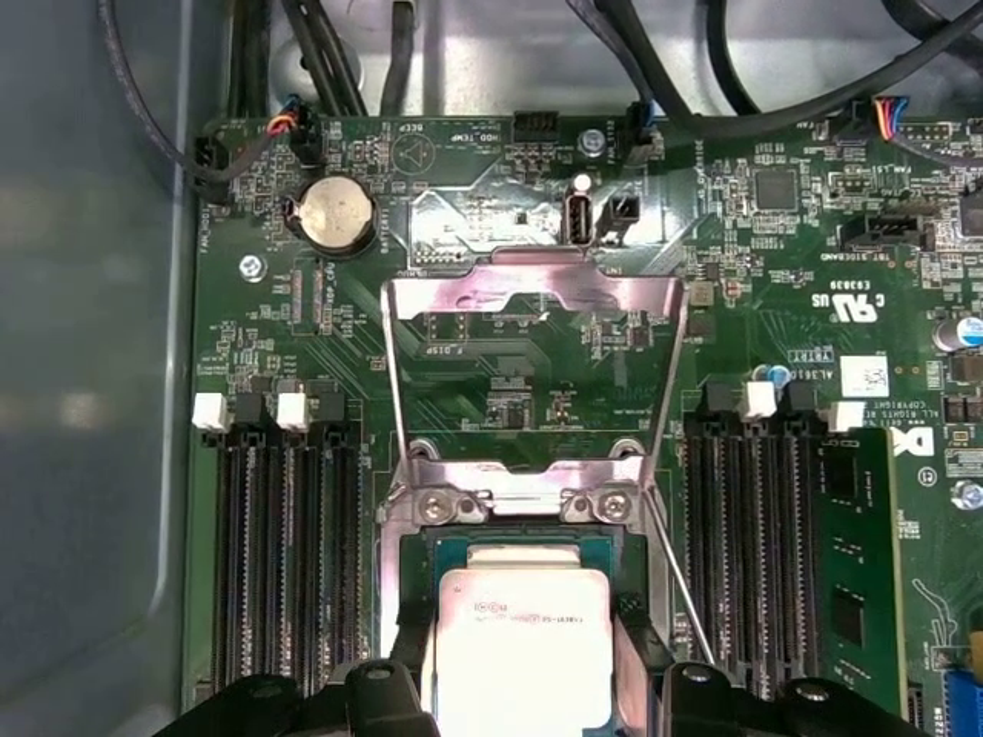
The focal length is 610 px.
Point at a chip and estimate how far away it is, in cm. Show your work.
Location: (776, 192)
Edge pixels: (756, 189), (796, 189)
Apparent size = 796 - 756 = 40 px
Real size: about 1.1 cm
Distance = focal length * real size / apparent size = 610 * 1.1 / 40 = 16.8 cm
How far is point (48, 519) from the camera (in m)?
0.12
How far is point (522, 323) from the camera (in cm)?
16.8
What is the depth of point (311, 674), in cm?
15.8
